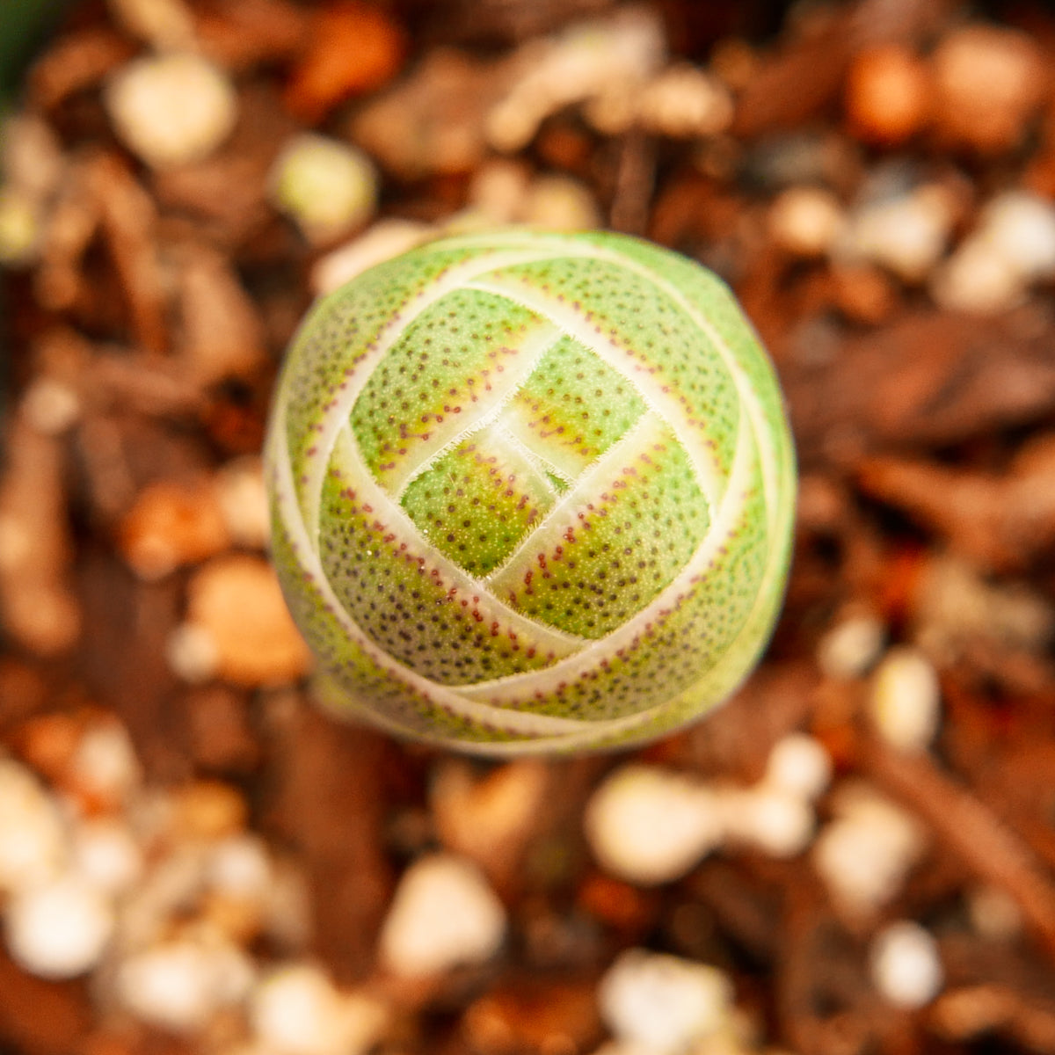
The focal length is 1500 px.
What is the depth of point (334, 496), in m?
0.044
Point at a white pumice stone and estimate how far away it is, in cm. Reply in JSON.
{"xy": [651, 824], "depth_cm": 6.4}
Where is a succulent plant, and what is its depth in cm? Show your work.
Location: (529, 491)
Edge pixels: (301, 327), (758, 656)
Size in the image = √((758 - 301)² + (656 - 327)²) = 563 px
Actual size ≈ 1.7 cm
Distance = focal length · actual size / size in the image = 1500 · 1.7 / 563 = 4.5 cm
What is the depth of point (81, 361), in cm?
6.8
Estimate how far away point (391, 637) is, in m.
0.045
